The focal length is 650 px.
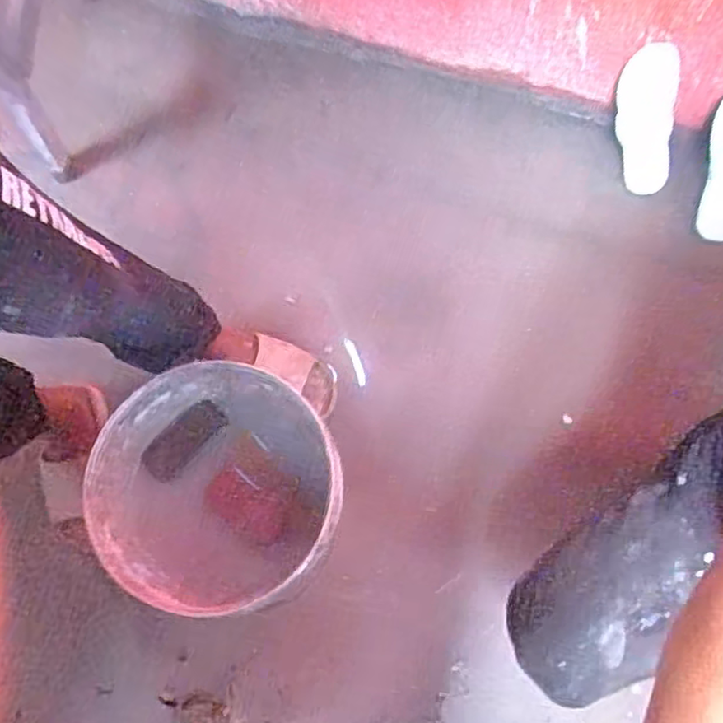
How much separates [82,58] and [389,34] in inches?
28.06

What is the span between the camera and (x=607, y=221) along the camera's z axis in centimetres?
150.2

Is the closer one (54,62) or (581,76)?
(581,76)

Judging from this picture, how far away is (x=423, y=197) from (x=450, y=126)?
0.589 ft

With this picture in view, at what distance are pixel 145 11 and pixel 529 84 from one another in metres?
0.829

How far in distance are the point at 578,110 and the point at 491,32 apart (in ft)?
0.796

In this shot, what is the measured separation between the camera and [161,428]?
88.9 centimetres

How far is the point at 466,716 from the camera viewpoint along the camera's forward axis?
38.01 inches

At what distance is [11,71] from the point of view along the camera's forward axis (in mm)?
1106

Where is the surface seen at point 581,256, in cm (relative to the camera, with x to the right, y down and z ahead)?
(54.0, -25.8, 159.3)

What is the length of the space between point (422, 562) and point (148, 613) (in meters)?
0.449

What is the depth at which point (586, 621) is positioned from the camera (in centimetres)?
74.4

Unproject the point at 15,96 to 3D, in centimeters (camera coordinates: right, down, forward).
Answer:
(-59.9, -45.8, 112.3)

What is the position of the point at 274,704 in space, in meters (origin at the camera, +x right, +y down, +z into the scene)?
(-0.132, 0.522, 0.989)

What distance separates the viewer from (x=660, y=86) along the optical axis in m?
1.201

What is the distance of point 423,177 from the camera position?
1513mm

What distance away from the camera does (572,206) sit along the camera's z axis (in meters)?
1.498

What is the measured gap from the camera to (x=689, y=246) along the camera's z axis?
1.496 meters

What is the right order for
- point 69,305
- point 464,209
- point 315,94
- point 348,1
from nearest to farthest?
point 69,305, point 348,1, point 315,94, point 464,209

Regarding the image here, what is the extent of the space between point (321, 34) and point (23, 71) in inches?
22.02

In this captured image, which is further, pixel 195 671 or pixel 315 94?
pixel 315 94

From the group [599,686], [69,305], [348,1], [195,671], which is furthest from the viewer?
[348,1]

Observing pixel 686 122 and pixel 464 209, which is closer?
pixel 686 122
